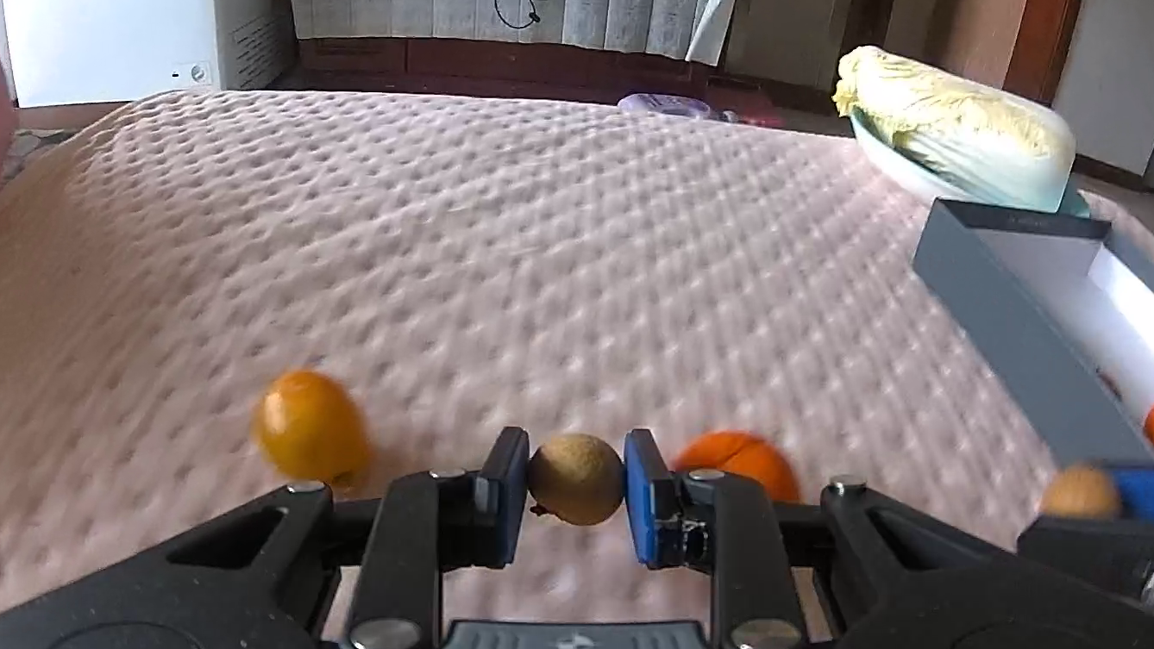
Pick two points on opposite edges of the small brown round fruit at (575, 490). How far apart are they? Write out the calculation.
True size ≈ 2.1 cm
Endpoints: (575, 433), (575, 525)
Size in the image = 525 − 433 = 92 px
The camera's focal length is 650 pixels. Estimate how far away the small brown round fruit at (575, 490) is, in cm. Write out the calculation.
Depth = focal length × true size / size in the image = 650 × 2.1 / 92 = 14.8 cm
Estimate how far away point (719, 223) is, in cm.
33.3
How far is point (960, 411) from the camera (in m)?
0.23
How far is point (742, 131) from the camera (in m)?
0.45
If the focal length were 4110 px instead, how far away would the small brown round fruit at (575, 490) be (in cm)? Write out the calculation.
Depth = focal length × true size / size in the image = 4110 × 2.1 / 92 = 93.8 cm
